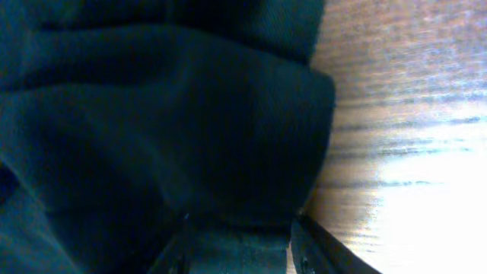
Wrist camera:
(1) Give the lateral move that would center the gripper on the garment near (166, 100).
[a] right by 2.6 cm
[b] left by 2.6 cm
Solution: b
(2) How much reach is still needed along the approach axis to get level with the garment near (166, 100)?
[a] 2.3 cm
[b] 1.1 cm
[c] 5.1 cm
[d] 11.0 cm
Solution: b
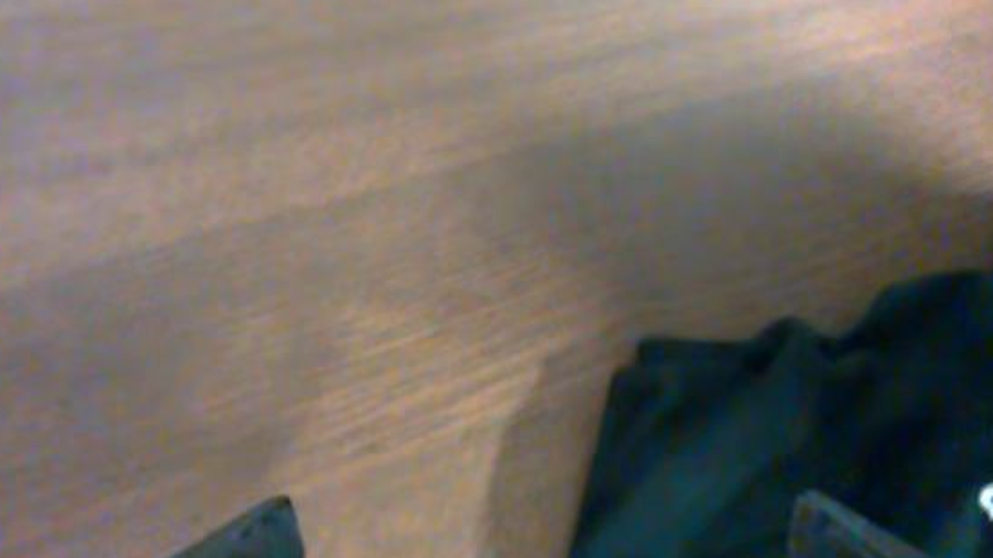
(3) Give the lateral move that would center the gripper on the garment near (957, 398).
[a] right by 13.6 cm
[b] left by 13.6 cm
Solution: a
(4) How much reach is still needed along the approach axis to get level with the garment near (957, 398)?
[a] 9.0 cm
[b] 14.0 cm
Solution: a
